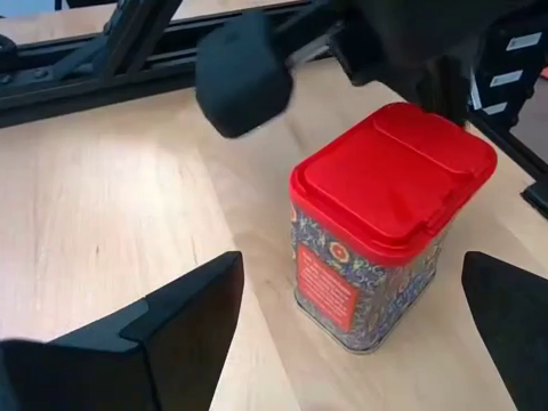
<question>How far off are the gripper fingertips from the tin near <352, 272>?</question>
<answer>The tin near <352, 272> is 0.4 cm away.</answer>
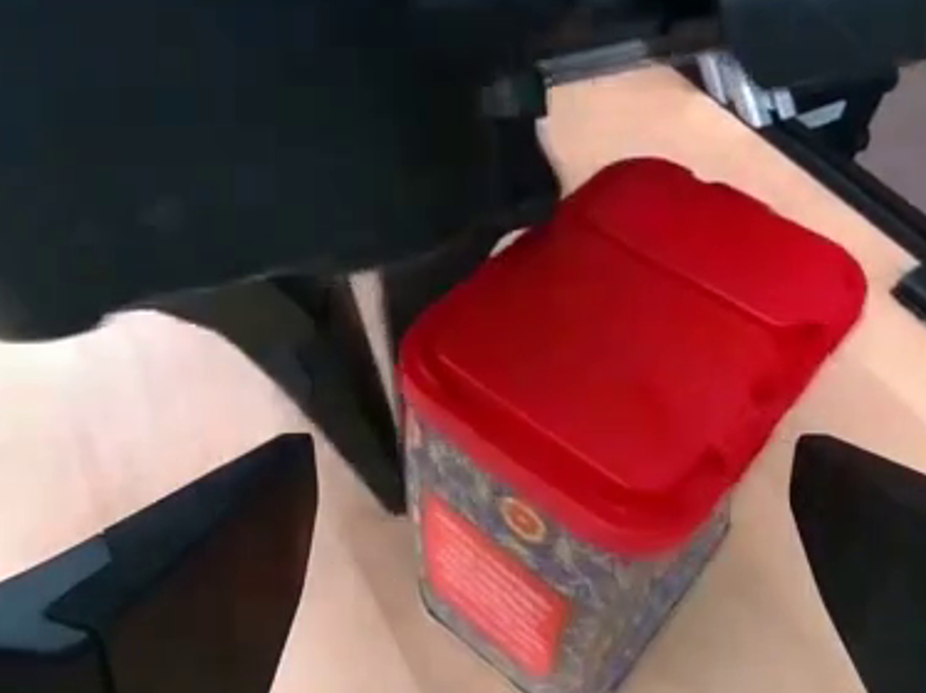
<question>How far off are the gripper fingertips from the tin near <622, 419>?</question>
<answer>The tin near <622, 419> is 1.7 cm away.</answer>
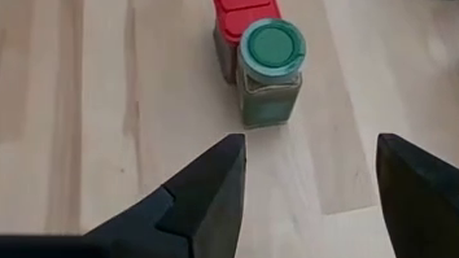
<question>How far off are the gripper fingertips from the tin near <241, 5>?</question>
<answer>The tin near <241, 5> is 22.6 cm away.</answer>
